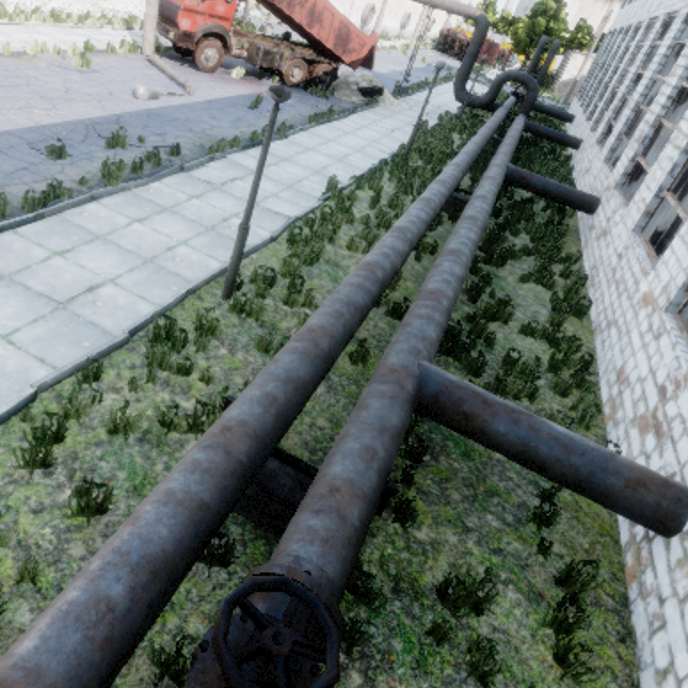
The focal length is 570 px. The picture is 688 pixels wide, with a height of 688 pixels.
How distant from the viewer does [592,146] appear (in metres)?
24.7

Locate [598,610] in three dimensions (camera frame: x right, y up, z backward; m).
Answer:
(2.56, -2.70, -6.54)

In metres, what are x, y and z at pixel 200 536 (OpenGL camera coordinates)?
(-1.05, -1.35, -4.14)

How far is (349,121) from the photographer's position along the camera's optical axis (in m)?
22.3

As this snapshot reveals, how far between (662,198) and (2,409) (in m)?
13.0

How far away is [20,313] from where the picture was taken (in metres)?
6.99

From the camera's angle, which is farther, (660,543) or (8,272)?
(8,272)

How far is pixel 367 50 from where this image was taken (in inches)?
1014

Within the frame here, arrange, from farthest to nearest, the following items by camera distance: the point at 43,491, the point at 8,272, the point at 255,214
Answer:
the point at 255,214, the point at 8,272, the point at 43,491

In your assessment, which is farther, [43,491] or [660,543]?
[660,543]

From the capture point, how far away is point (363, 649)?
17.1 feet

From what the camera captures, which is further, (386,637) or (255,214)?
(255,214)

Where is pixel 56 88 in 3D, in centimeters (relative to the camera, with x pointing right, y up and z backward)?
(-826, 734, -1480)

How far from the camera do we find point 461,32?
73413 millimetres

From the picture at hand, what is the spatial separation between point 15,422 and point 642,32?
99.1 ft

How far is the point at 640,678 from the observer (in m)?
6.03

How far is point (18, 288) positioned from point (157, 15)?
1856cm

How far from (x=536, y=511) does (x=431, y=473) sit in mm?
1327

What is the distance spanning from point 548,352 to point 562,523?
14.2ft

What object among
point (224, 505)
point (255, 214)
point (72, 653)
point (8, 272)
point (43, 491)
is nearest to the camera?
point (72, 653)

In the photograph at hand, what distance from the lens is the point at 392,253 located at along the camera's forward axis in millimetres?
9220

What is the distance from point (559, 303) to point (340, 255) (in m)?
4.86

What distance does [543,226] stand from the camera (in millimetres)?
17127
